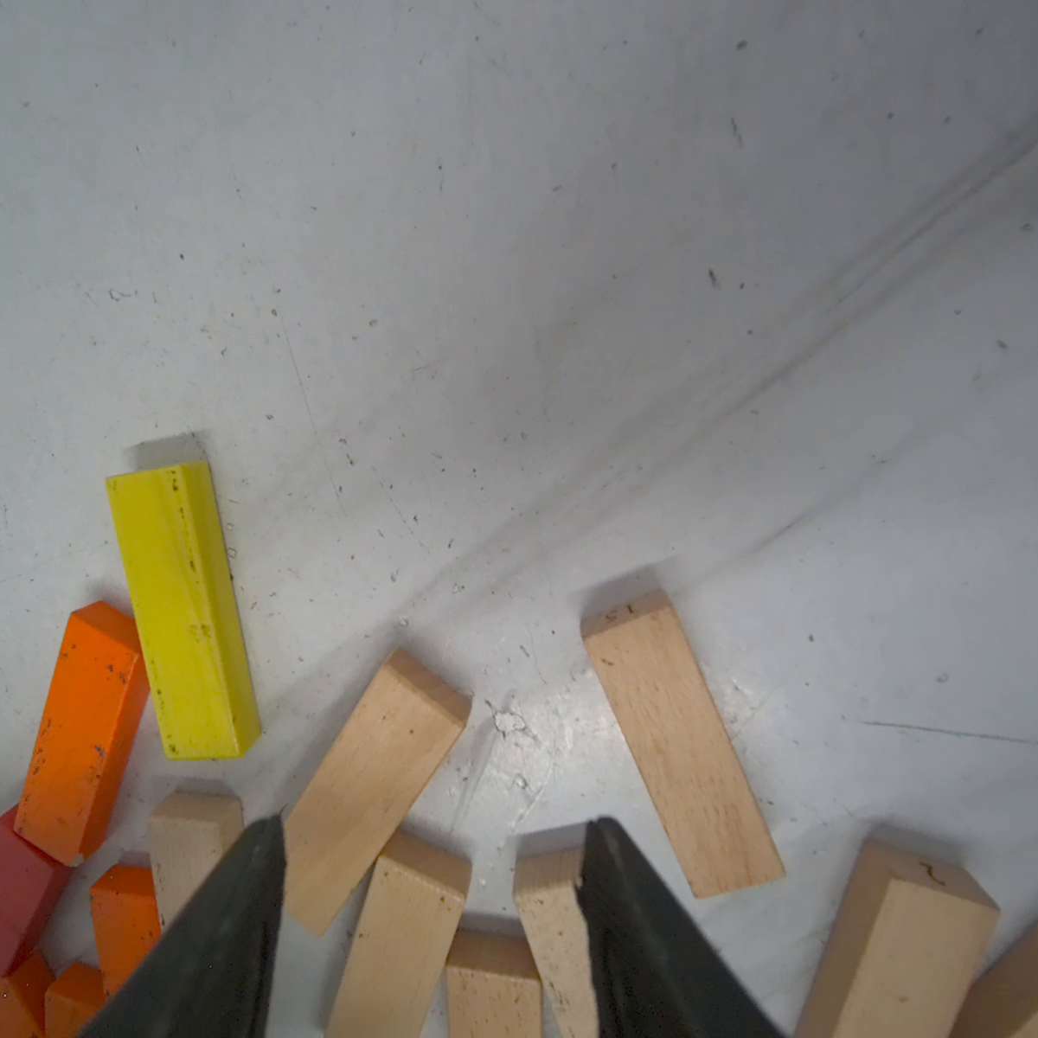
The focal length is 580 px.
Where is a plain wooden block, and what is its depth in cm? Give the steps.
Position in the image: (372, 782)
Opposite edges: (319, 766), (401, 822)
Apparent span = sqrt((401 - 319)**2 + (822 - 766)**2) = 99 px
True span ~ 2.9 cm
Distance = focal length * true span / apparent span = 580 * 2.9 / 99 = 17.0 cm
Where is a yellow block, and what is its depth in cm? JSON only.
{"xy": [189, 611], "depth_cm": 18.2}
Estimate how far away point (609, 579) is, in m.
0.165
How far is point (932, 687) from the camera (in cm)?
15.0
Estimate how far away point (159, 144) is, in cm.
17.7
